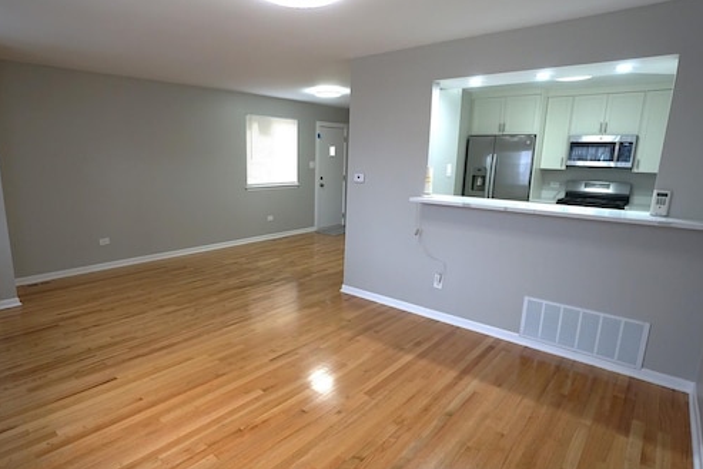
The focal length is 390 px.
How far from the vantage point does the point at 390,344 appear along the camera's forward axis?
10.8 feet

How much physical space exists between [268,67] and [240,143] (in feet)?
7.29

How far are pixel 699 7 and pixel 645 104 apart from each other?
240cm

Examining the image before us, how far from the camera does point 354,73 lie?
13.3 ft

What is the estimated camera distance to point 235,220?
651 cm

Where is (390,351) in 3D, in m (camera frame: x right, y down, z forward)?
(0.29, 0.94, 3.17)

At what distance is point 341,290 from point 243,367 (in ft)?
6.24

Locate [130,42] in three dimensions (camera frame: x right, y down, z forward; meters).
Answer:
(-1.96, -1.70, 3.34)

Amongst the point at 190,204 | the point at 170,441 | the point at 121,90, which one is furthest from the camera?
the point at 190,204

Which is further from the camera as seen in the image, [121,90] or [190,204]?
[190,204]

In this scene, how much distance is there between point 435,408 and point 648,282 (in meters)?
1.72

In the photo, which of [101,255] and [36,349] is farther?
[101,255]

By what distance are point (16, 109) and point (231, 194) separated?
2.97 m

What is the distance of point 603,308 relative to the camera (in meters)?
3.05

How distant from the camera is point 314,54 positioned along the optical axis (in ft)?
12.7

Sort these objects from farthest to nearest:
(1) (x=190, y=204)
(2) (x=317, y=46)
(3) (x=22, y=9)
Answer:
(1) (x=190, y=204) > (2) (x=317, y=46) > (3) (x=22, y=9)

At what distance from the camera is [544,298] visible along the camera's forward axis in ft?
10.8

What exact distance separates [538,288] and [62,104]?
5.42 metres

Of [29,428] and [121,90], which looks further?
[121,90]

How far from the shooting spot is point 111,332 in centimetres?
322

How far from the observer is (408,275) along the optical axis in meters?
4.01

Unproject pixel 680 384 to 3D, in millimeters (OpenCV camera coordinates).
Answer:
(2203, 1015, 2854)

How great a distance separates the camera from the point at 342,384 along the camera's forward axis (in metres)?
2.67
